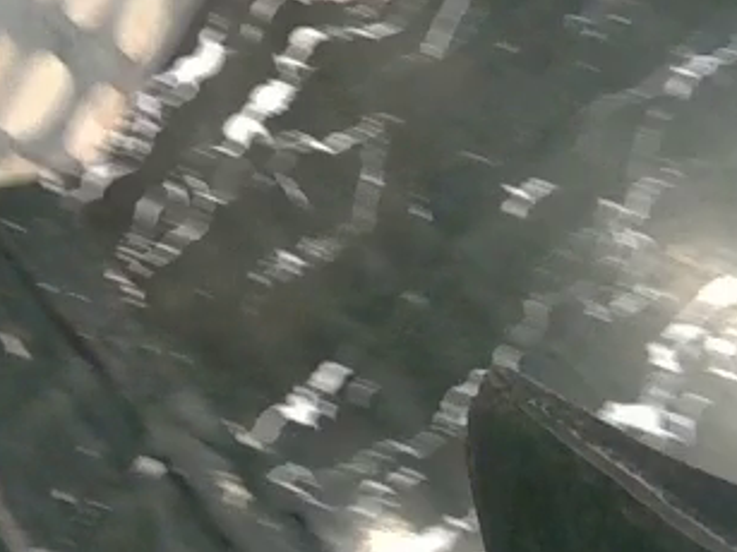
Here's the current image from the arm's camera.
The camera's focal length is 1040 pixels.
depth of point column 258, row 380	38cm.
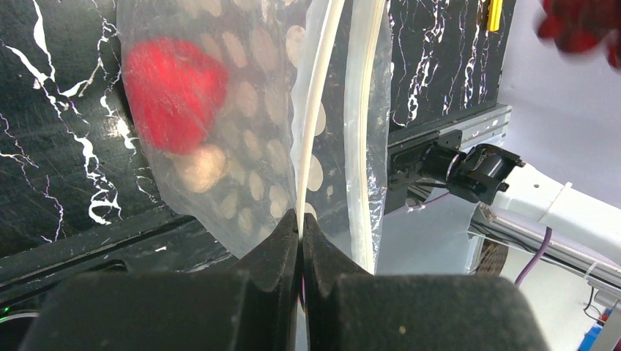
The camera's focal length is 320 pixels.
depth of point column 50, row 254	29cm.
